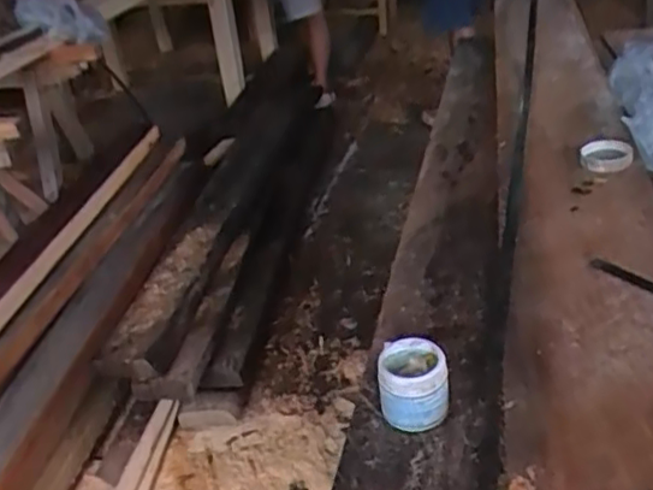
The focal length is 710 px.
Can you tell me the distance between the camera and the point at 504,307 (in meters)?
0.788

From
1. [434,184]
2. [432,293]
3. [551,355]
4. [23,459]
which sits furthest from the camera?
[23,459]

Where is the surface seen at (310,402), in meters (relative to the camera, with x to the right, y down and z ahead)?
(-0.042, 0.425, 1.922)

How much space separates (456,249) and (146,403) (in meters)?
1.145

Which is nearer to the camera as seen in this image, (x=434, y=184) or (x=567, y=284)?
(x=567, y=284)

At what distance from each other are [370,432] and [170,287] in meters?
1.367

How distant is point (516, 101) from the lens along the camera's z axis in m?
1.260

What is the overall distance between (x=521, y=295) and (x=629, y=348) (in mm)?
128

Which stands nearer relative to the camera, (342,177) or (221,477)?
(221,477)

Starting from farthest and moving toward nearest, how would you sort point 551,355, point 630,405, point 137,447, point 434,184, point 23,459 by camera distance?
point 137,447 > point 23,459 > point 434,184 > point 551,355 > point 630,405

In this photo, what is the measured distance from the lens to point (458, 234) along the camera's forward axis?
1.018 meters

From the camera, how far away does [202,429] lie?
6.016 feet

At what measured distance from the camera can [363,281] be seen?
7.598ft

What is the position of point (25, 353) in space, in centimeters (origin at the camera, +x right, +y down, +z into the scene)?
(-71.5, 25.7, 169.4)

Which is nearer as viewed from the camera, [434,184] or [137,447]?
[434,184]

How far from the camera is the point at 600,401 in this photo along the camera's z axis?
64.9 centimetres

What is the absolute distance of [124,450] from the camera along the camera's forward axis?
1.802 meters

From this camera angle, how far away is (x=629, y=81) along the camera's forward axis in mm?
1267

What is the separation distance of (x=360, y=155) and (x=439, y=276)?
1.933 metres

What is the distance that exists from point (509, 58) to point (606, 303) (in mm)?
768

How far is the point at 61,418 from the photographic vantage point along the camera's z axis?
5.703 ft

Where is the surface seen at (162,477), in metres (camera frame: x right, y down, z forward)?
(-0.401, 0.568, 1.740)

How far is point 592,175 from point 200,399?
3.871 ft
